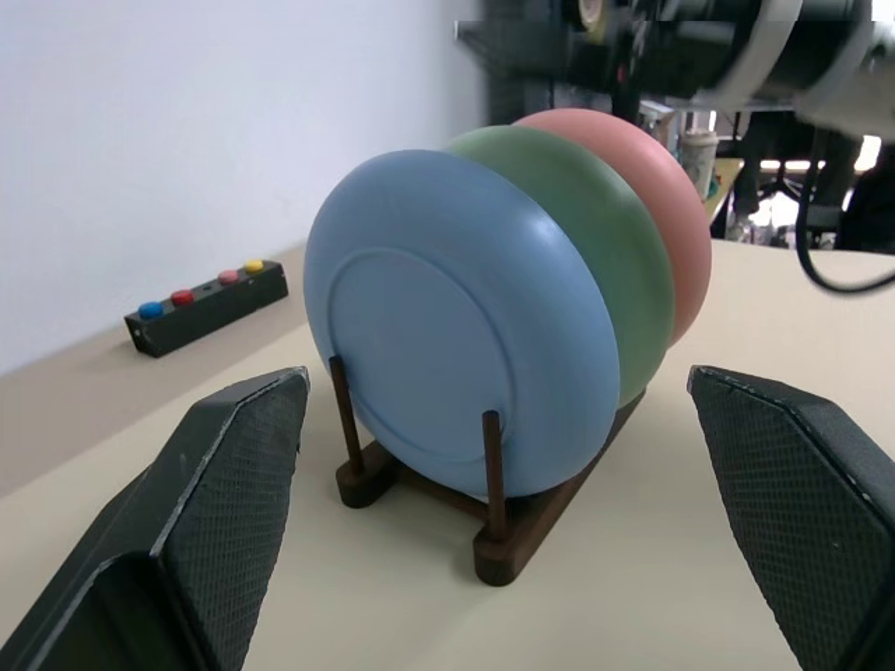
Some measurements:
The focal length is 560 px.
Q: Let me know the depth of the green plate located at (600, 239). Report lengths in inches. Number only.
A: 10.1
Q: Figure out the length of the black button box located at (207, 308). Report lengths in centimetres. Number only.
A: 17.4
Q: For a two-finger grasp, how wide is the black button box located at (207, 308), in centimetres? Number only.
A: 5.0
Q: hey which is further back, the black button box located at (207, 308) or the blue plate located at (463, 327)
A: black button box
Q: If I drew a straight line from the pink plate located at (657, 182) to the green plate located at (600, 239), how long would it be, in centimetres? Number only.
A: 7.7
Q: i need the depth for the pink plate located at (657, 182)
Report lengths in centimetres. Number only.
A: 30.3
